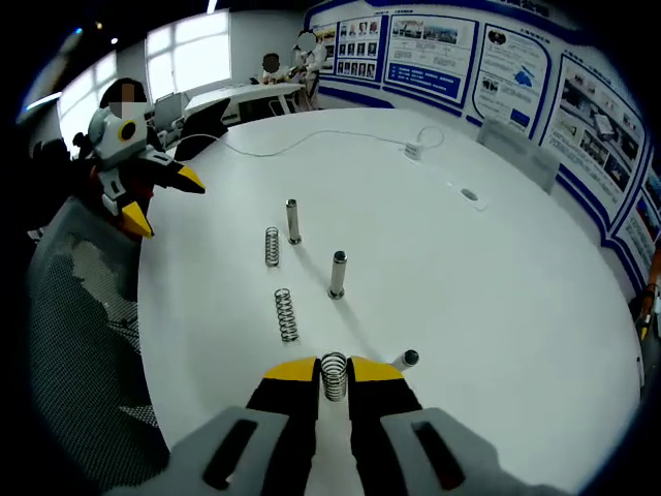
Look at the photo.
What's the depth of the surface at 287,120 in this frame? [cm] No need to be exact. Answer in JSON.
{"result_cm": 63}
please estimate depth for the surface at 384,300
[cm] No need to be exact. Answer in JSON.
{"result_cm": 22}
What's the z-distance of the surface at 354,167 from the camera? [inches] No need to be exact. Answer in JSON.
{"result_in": 16}
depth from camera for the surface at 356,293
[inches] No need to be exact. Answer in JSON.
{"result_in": 9}
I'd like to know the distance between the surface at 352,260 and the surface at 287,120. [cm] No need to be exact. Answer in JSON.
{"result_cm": 63}
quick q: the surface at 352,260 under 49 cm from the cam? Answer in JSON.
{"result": true}
